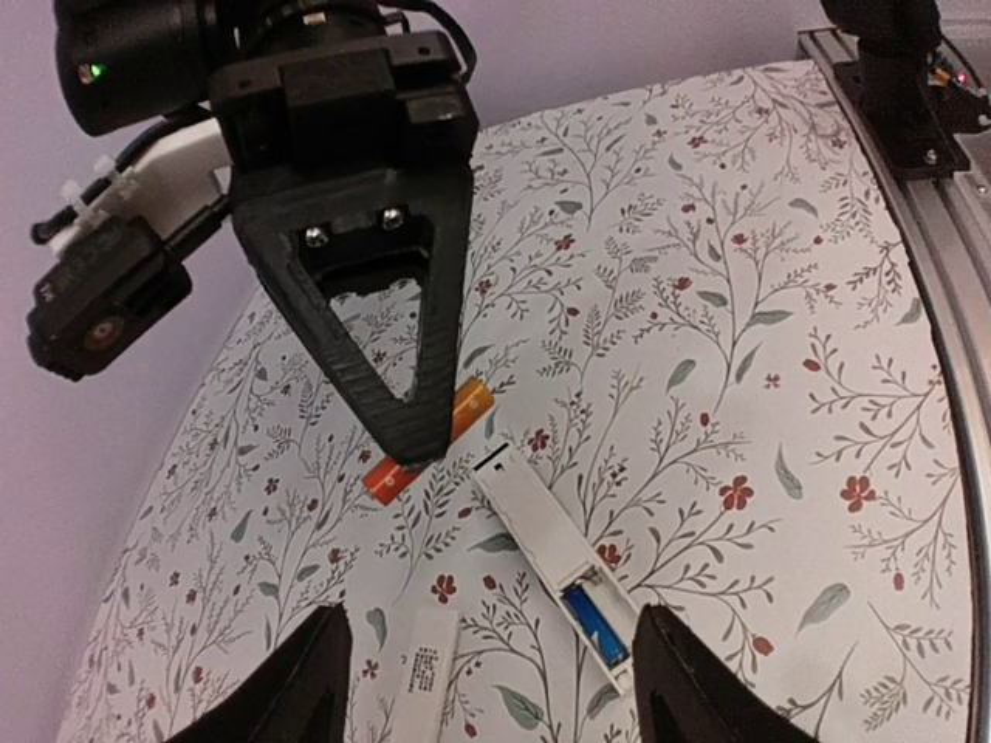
Is the separation between the orange battery seen at x=387, y=480 and the tool tip below 3 cm? Yes or no? No
right shift needed to reach the blue battery seen at x=576, y=599? Yes or no? Yes
find the forward offset of the blue battery seen at x=576, y=599 from the fingertips along the gripper's axis Roughly 9.8 cm ahead of the tips.
